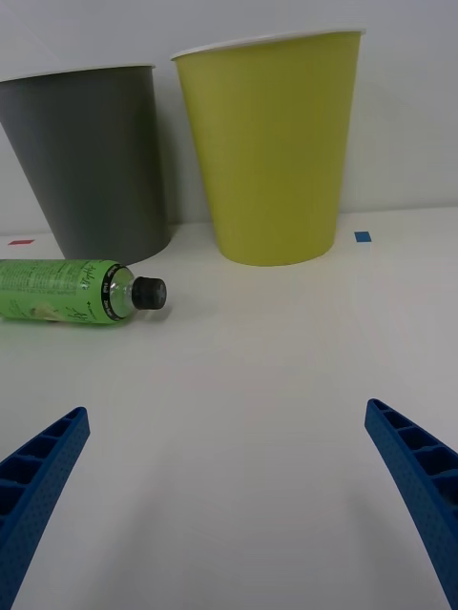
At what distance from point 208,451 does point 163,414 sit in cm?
4.8

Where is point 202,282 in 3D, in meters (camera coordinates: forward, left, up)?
(0.440, 0.029, 0.027)

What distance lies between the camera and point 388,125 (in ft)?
1.70

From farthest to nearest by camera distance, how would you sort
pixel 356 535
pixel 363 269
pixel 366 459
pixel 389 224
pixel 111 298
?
pixel 389 224 > pixel 363 269 > pixel 111 298 > pixel 366 459 > pixel 356 535

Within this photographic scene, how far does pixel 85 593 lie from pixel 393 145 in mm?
595

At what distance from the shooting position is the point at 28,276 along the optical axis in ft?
1.20

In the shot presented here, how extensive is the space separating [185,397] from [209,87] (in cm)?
29.0

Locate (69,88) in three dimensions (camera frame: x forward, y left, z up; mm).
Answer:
(377, 161, 222)

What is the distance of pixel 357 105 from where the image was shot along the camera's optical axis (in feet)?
1.67

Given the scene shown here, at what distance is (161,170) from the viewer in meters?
0.52

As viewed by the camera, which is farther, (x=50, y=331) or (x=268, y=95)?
(x=50, y=331)

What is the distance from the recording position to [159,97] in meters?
0.53

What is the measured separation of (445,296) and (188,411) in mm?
267

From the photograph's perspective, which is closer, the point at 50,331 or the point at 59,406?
the point at 59,406

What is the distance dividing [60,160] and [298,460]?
0.40 m

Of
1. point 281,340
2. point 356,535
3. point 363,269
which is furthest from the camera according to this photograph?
point 363,269

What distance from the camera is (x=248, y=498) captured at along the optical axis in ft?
0.68

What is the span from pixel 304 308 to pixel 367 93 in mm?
337

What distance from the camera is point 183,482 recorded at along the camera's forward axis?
0.22 m

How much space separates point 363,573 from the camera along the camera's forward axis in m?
0.17

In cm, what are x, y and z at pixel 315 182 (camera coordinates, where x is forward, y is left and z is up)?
(40.3, -9.5, 13.3)

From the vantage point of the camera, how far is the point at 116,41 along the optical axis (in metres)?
0.50

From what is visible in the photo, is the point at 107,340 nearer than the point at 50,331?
Yes
